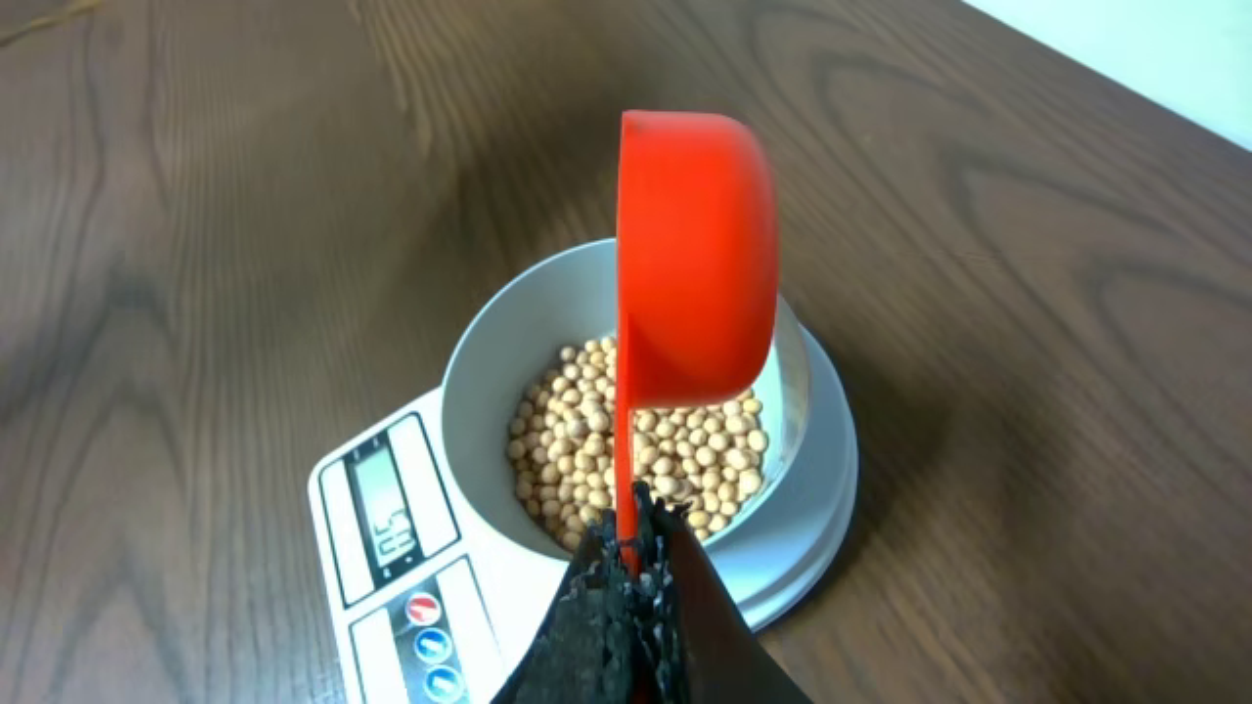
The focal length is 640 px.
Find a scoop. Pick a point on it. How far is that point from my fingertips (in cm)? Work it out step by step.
Where the fingertips would meet: at (618, 582), depth ≈ 9.5 cm
Scoop: at (697, 235), depth ≈ 10.1 cm
Forward = object depth − fingertip depth = 10.1 − 9.5 = 0.6 cm
Right of the fingertips ≈ 1.2 cm
Down from the fingertips ≈ -5.3 cm
Total distance = √(forward² + right² + down²) = √(0.6² + 1.2² + (-5.3)²) = 5.5 cm
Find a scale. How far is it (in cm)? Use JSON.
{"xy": [441, 589], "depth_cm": 24.3}
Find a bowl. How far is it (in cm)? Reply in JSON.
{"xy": [550, 311], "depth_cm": 24.4}
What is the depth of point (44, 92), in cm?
60.1
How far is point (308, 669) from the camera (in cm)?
25.6
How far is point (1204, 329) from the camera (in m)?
0.26
